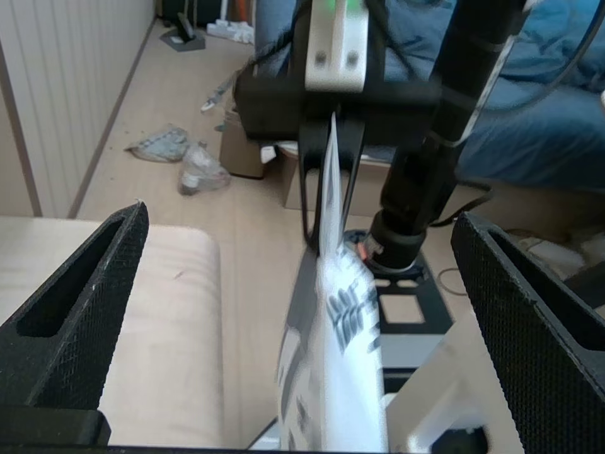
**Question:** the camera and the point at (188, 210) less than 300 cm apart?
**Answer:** yep

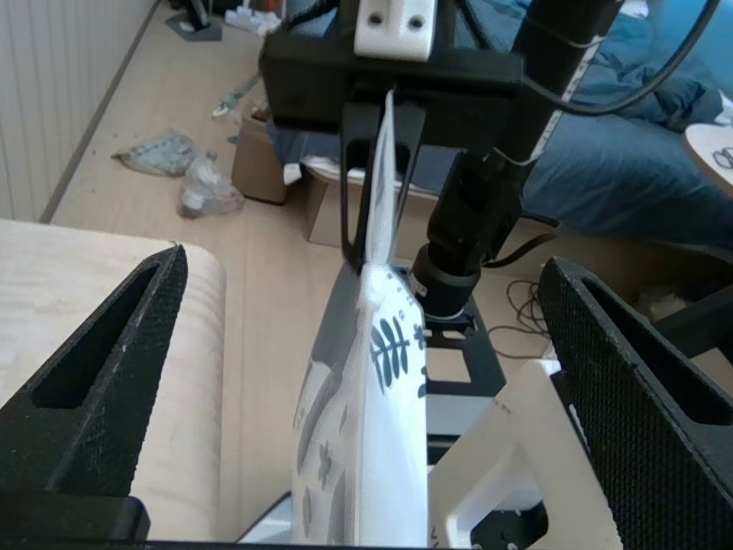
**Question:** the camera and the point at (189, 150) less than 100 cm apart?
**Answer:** nope

